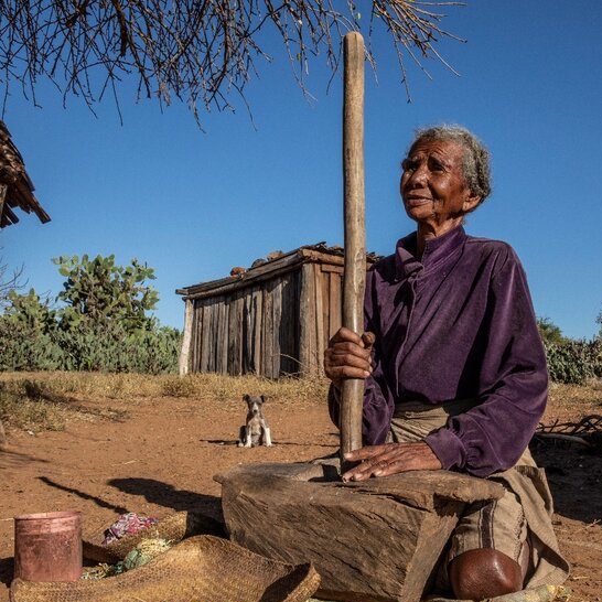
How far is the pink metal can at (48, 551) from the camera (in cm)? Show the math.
Edges: (47, 512), (47, 582)
Physical span ≈ 28.4 cm
Apparent span = 582 - 512 = 70 px
Focal length ≈ 710 px
Distance from the camera = focal length * physical span / apparent span = 710 * 28.4 / 70 = 288.1 cm
